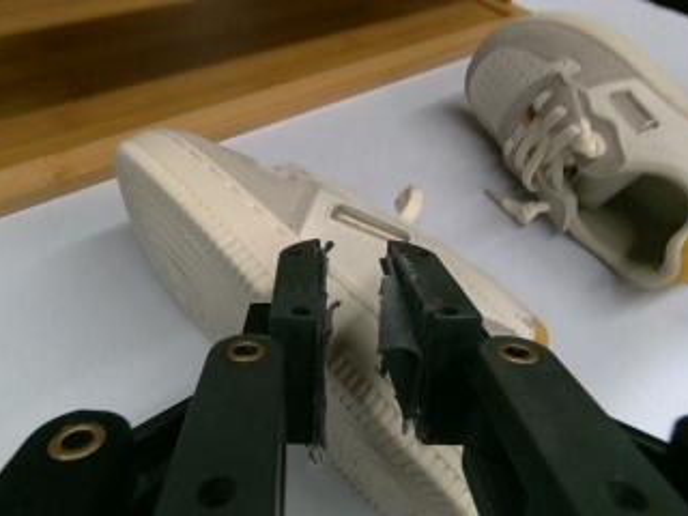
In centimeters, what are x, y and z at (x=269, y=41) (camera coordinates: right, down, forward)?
(-5.2, -15.1, 32.1)

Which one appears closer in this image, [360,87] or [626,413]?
[626,413]

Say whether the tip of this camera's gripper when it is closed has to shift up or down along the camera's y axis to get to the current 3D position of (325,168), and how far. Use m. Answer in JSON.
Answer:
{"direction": "up", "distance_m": 0.056}

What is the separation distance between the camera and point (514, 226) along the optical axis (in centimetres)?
24.8

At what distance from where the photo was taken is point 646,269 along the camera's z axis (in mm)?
225

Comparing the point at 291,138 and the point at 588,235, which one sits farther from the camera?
the point at 291,138

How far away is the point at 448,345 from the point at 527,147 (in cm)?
19.5

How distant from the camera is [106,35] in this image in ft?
0.982

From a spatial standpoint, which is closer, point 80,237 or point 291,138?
point 80,237

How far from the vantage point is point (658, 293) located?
233 millimetres

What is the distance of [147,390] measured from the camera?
0.164 m

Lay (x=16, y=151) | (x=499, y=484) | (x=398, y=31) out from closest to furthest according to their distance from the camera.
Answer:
(x=499, y=484) < (x=16, y=151) < (x=398, y=31)

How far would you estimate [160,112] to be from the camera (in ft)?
0.840

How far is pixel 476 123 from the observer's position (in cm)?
30.2

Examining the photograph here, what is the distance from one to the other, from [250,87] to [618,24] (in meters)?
0.356

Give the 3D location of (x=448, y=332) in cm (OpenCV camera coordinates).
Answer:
(1.6, 1.2, 7.5)

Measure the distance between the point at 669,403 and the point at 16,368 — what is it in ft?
0.829

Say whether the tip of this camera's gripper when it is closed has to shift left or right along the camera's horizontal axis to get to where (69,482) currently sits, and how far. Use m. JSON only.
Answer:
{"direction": "left", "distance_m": 0.032}

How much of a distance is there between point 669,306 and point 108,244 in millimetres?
261

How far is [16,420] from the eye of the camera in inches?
5.90

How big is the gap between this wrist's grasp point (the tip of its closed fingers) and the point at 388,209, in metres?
0.132

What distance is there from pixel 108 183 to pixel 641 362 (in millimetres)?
256

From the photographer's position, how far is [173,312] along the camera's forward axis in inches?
7.26

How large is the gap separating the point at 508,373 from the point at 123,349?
151 mm

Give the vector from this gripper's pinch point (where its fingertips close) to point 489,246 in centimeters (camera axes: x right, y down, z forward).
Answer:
(6.9, -1.3, 12.2)

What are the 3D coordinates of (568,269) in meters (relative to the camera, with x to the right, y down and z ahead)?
(0.109, 0.006, 0.234)

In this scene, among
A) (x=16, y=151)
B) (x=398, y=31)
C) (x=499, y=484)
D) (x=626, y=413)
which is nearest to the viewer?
(x=499, y=484)
